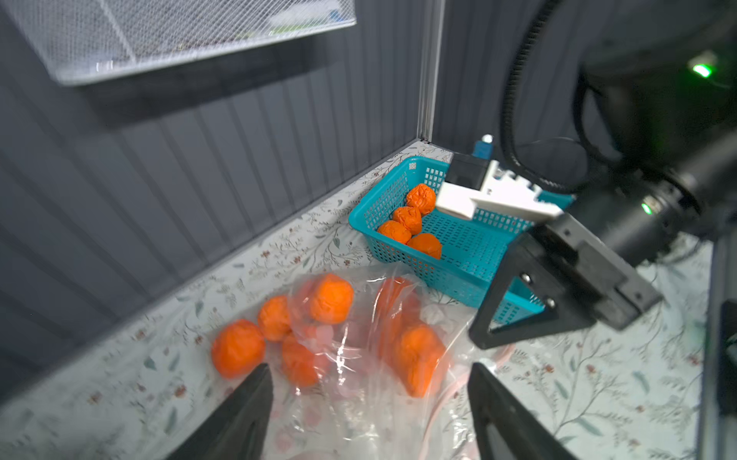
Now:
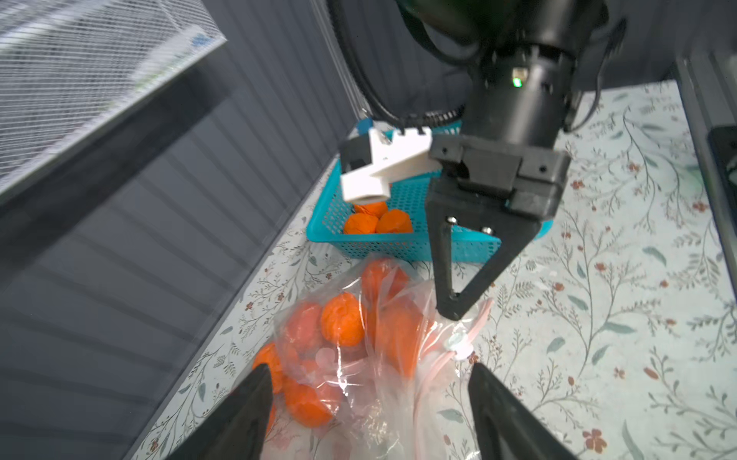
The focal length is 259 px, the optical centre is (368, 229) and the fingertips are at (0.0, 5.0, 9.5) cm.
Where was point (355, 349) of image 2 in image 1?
[355, 337]
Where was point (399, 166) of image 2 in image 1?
[497, 206]
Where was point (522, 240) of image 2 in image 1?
[571, 325]
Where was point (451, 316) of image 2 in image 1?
[480, 345]
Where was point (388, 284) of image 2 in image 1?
[405, 295]
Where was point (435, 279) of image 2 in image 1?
[481, 311]
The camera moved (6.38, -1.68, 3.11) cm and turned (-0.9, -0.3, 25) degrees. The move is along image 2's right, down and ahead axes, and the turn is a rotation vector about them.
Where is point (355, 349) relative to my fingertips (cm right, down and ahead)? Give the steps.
Match in image 1: (355, 337)
Lens distortion: small
Corrected for the turn = (355, 337) rotated by (0.9, 0.3, -25) degrees = (402, 328)
Disparity in x = 402 - 355 = 47 px
Pixels from centre = 402 - 368 = 34 px
Depth = (focal length × move right - pixels from centre × move ahead) / disparity = (259 × 6.38 - 34 × 3.11) / 47 = (1652.42 - 105.74) / 47 = 1546.68 / 47 = 32.9 cm
Right of the camera ≈ -1.7 cm
Down from the camera ≈ 14.3 cm
From the fingertips = (right, down, depth) - fingertips = (-1.7, 14.3, 32.9) - (0.0, 5.0, 9.5) = (-1.7, 9.3, 23.4) cm
Is that point where the fingertips would close? no
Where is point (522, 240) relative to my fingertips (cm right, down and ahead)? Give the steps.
Match in image 1: (571, 325)
Lens distortion: small
Corrected for the turn = (571, 325) rotated by (0.9, 0.3, -25) degrees = (593, 226)
Disparity in x = 593 - 522 = 71 px
Pixels from centre = 593 - 368 = 225 px
Depth = (focal length × move right - pixels from centre × move ahead) / disparity = (259 × 6.38 - 225 × 3.11) / 71 = (1652.42 - 699.75) / 71 = 952.67 / 71 = 13.4 cm
Right of the camera = (x - centre x) × depth / focal length = (522 - 368) × 13.4 / 259 = 8.0 cm
Down from the camera = (y - centre y) × depth / focal length = (240 - 229) × 13.4 / 259 = 0.6 cm
From the fingertips = (right, down, depth) - fingertips = (8.0, 0.6, 13.4) - (0.0, 5.0, 9.5) = (8.0, -4.4, 3.9) cm
Is that point where the fingertips would close? no
